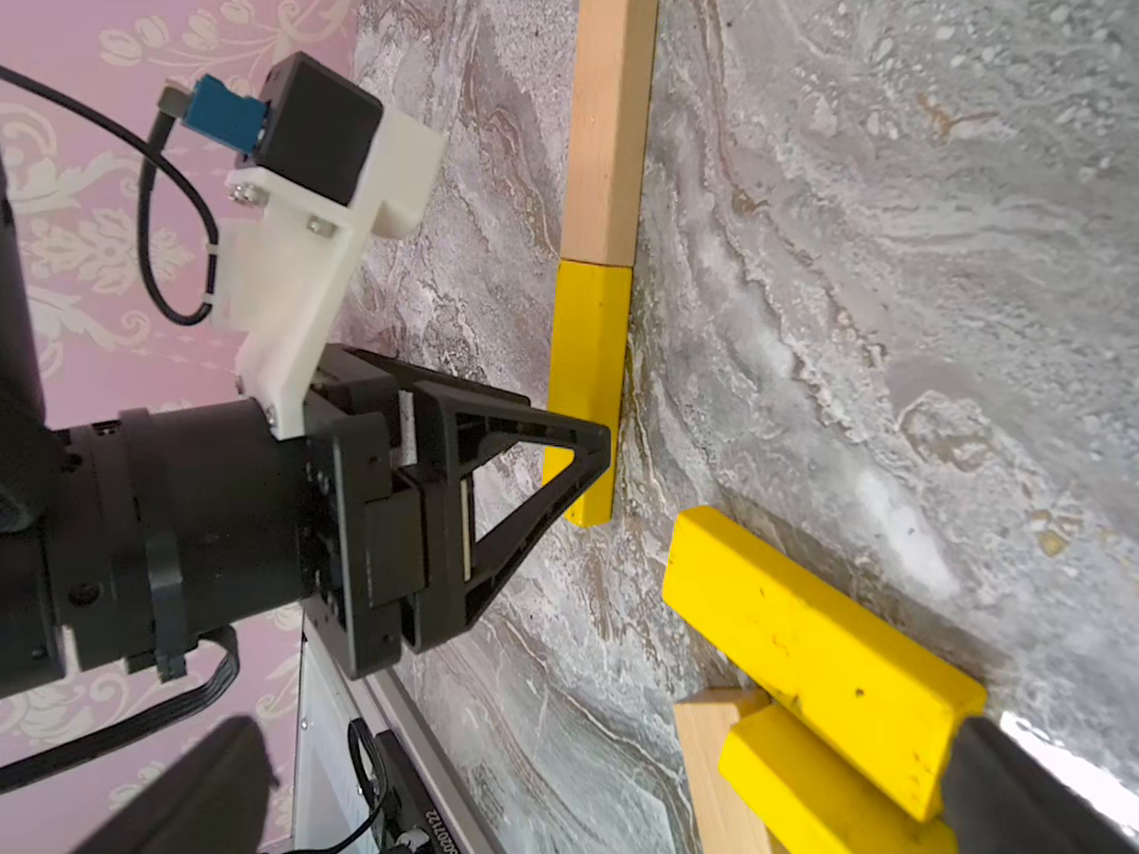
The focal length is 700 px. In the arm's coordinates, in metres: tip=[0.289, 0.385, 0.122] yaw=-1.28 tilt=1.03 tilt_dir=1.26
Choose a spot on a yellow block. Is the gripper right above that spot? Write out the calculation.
Yellow block: pixel (878, 696)
Going straight down, the gripper lands at: (986, 616)
Error right in the picture ≈ -0.018 m
Error up in the picture ≈ -0.020 m
Picture right, in the arm's axes = (cos(yaw), sin(yaw)) = (cos(-1.28), sin(-1.28)) = (0.287, -0.958)
Picture up, in the arm's axes = (-sin(yaw), cos(yaw)) = (0.958, 0.287)
Move = error right · picture right + error up · picture up = -0.018 · (0.287, -0.958) + (-0.020) · (0.958, 0.287) = (-0.024, 0.012) m
New position = tip + move = (0.289, 0.385) + (-0.024, 0.012) = (0.265, 0.397) m
Length of the move = √((-0.024)² + 0.012²) = 0.027 m
Lined up (within 0.02 m)? 0.027 ≥ 0.02, so no
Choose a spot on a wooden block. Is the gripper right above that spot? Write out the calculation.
Wooden block: pixel (621, 11)
Going straight down, the gripper lands at: (986, 616)
Error right in the picture ≈ -0.105 m
Error up in the picture ≈ 0.166 m
Picture right, in the arm's axes = (cos(yaw), sin(yaw)) = (cos(-1.28), sin(-1.28)) = (0.287, -0.958)
Picture up, in the arm's axes = (-sin(yaw), cos(yaw)) = (0.958, 0.287)
Move = error right · picture right + error up · picture up = -0.105 · (0.287, -0.958) + 0.166 · (0.958, 0.287) = (0.129, 0.148) m
New position = tip + move = (0.289, 0.385) + (0.129, 0.148) = (0.418, 0.533) m
Length of the move = √(0.129² + 0.148²) = 0.196 m
Lined up (within 0.02 m)? 0.196 ≥ 0.02, so no
